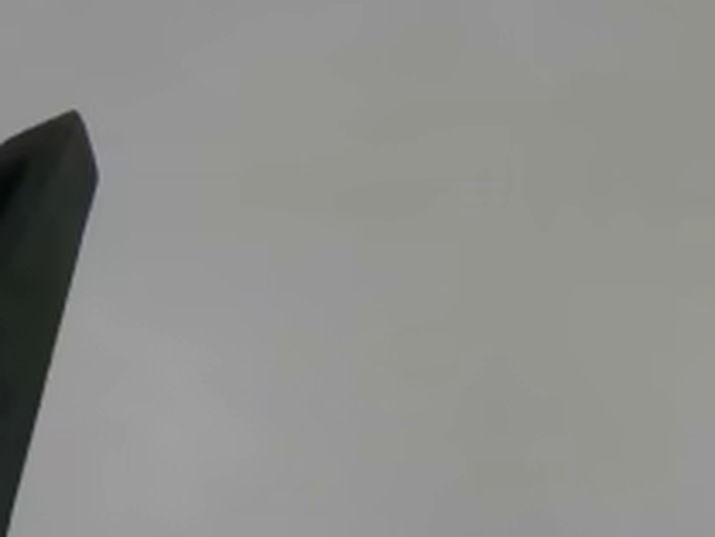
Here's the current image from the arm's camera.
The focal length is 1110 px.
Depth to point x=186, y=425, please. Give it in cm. It's 27.5 cm away.
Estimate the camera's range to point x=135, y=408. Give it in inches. Estimated at 11.0 in.
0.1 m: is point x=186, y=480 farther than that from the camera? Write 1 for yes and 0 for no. 1
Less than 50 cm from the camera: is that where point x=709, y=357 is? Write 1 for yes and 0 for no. 1
